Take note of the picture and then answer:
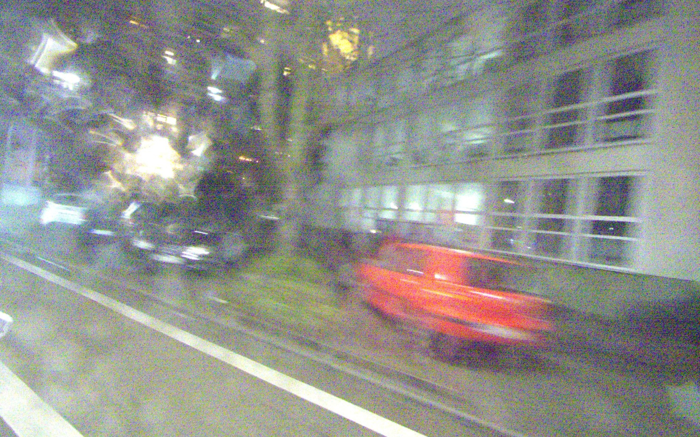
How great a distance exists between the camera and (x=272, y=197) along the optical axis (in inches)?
586

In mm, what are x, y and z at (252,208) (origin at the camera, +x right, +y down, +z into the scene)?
(-4329, -826, 15738)

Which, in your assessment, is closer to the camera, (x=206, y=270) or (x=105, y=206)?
(x=206, y=270)

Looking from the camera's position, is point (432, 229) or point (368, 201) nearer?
point (432, 229)

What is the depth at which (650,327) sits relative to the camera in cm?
965

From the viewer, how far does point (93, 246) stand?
32.4 feet

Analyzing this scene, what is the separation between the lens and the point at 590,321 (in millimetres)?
9570

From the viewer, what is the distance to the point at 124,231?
9.82 meters

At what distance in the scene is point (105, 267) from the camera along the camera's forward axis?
767 cm

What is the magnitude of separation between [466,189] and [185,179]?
1652cm

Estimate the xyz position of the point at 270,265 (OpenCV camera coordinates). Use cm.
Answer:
(-191, 84, 842)

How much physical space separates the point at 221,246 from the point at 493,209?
1094 cm

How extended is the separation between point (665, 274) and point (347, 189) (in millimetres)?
18533

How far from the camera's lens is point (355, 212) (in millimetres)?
26727

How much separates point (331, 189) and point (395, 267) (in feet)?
65.1

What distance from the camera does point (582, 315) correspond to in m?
10.2

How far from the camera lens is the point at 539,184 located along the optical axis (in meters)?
13.2

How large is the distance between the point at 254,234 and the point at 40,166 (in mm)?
10905

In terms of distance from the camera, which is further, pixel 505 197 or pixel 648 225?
pixel 505 197

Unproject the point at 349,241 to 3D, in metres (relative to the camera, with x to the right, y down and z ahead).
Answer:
(-0.12, 0.75, 20.49)

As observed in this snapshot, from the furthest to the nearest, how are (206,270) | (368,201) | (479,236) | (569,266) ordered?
(368,201), (479,236), (569,266), (206,270)

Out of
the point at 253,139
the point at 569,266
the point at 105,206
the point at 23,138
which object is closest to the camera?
the point at 105,206

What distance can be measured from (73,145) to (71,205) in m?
6.03
